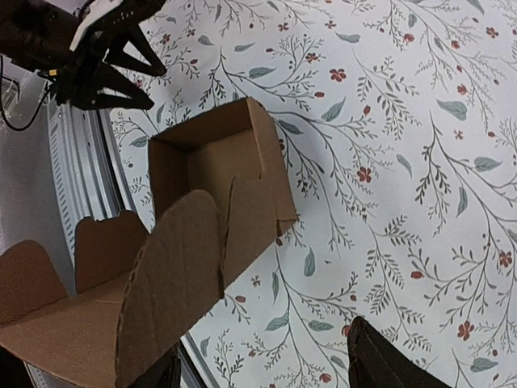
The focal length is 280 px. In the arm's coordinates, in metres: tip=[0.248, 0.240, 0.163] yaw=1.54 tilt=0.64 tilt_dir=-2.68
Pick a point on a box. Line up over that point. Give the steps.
Box: at (216, 166)
Spot straight below the gripper: (319, 270)
Error right in the picture ≈ -0.102 m
Error up in the picture ≈ 0.105 m
Picture right, in the arm's axes = (cos(yaw), sin(yaw)) = (cos(1.54), sin(1.54)) = (0.031, 1.000)
Picture up, in the arm's axes = (-sin(yaw), cos(yaw)) = (-1.000, 0.031)
Move = error right · picture right + error up · picture up = -0.102 · (0.031, 1.000) + 0.105 · (-1.000, 0.031) = (-0.108, -0.099) m
Target = tip + move = (0.248, 0.240) + (-0.108, -0.099) = (0.140, 0.141) m
Length of the move = √((-0.108)² + (-0.099)²) = 0.147 m
Lined up to begin with (within 0.02 m)? 0.147 ≥ 0.02, so no
